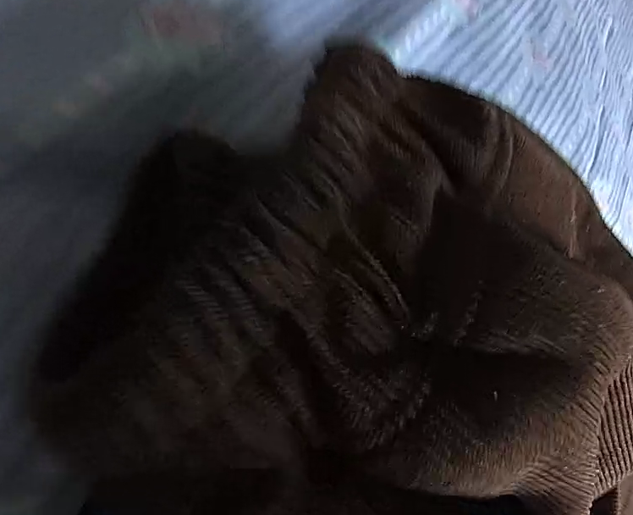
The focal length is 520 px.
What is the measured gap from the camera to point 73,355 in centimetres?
9.7

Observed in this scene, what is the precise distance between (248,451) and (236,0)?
4.59 inches

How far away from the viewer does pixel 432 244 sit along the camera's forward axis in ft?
0.343

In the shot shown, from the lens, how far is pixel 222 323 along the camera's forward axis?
86 millimetres

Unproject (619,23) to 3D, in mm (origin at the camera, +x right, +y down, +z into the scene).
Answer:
(287, -242, 404)

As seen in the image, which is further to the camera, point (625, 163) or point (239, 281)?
point (625, 163)

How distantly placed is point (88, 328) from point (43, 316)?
1.0 centimetres

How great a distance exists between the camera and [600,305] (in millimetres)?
96

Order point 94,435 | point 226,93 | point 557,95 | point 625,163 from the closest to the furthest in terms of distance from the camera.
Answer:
point 94,435 → point 226,93 → point 557,95 → point 625,163

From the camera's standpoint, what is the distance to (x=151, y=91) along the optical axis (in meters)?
0.115

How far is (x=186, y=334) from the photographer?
0.084 metres

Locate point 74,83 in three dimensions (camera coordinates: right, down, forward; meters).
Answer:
(-0.052, -0.041, 0.103)

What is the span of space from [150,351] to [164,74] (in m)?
0.070

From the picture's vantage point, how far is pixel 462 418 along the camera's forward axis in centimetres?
8.6

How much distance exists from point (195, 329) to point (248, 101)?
2.79 inches

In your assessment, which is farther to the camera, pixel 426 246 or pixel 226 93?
pixel 226 93

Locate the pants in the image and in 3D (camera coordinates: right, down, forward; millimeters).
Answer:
[378,341], at (11, 15, 94)

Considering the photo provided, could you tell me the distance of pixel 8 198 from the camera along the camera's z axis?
92 millimetres
